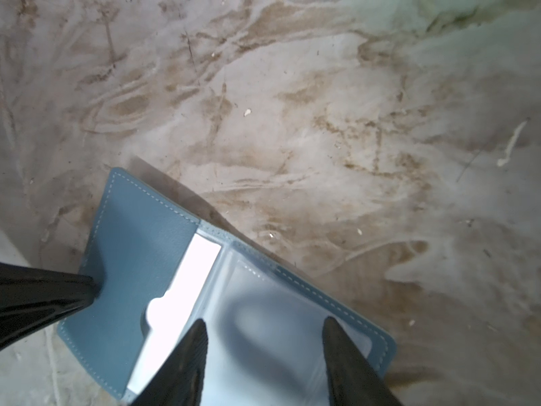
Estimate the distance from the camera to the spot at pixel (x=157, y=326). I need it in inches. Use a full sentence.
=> The distance from the camera to the spot at pixel (x=157, y=326) comes out to 4.7 in.
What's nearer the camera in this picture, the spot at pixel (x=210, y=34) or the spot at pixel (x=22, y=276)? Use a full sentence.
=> Comparing the spot at pixel (x=210, y=34) with the spot at pixel (x=22, y=276), the nearer to the camera is the spot at pixel (x=22, y=276).
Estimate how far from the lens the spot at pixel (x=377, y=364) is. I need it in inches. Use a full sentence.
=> Relative to the camera, the spot at pixel (x=377, y=364) sits at a depth of 3.9 in.
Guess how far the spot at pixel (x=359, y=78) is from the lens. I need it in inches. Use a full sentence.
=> In camera coordinates, the spot at pixel (x=359, y=78) has a depth of 4.1 in.
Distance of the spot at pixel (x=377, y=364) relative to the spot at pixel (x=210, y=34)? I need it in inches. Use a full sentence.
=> distance from the spot at pixel (x=210, y=34) to the spot at pixel (x=377, y=364) is roughly 6.7 in
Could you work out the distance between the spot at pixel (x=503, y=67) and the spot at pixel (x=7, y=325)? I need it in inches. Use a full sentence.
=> The spot at pixel (x=503, y=67) and the spot at pixel (x=7, y=325) are 9.4 in apart.
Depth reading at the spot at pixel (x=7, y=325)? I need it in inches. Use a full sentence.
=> The distance between the lens and the spot at pixel (x=7, y=325) is 4.0 in.
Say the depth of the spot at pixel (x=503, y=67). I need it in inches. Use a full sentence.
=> The spot at pixel (x=503, y=67) lies at roughly 3.6 in from the camera.
